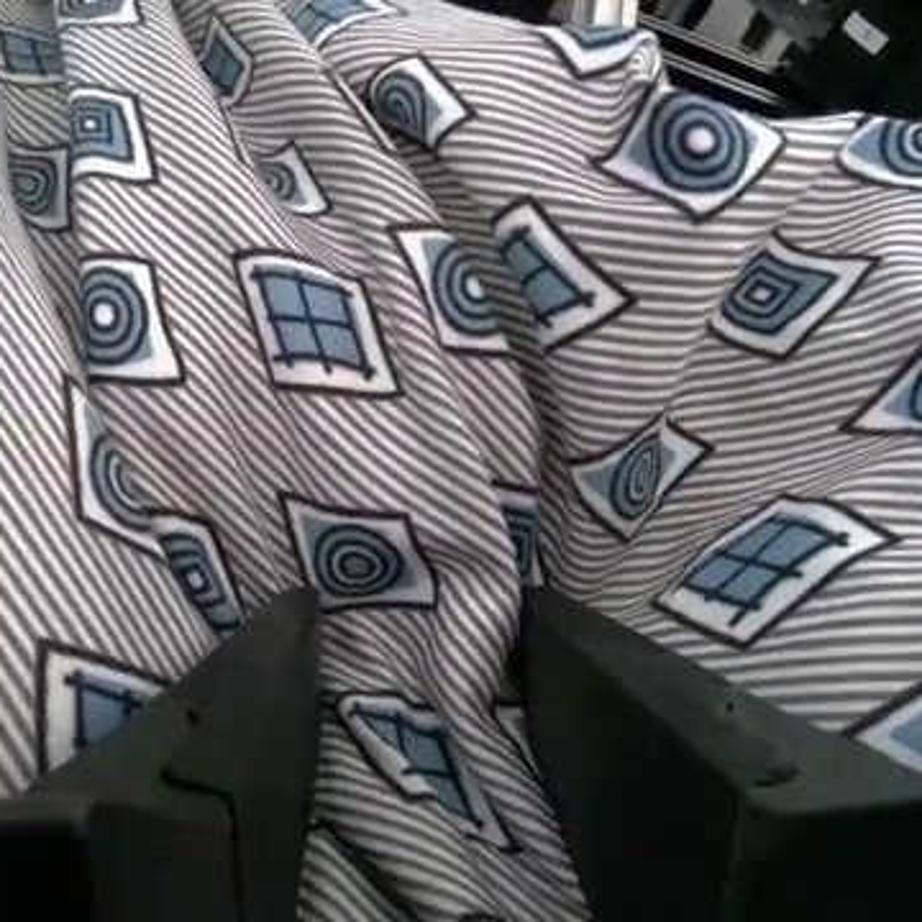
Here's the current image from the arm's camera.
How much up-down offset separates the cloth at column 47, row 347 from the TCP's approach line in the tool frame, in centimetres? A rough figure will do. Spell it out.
up three centimetres

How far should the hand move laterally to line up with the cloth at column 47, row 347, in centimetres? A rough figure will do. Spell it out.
left five centimetres

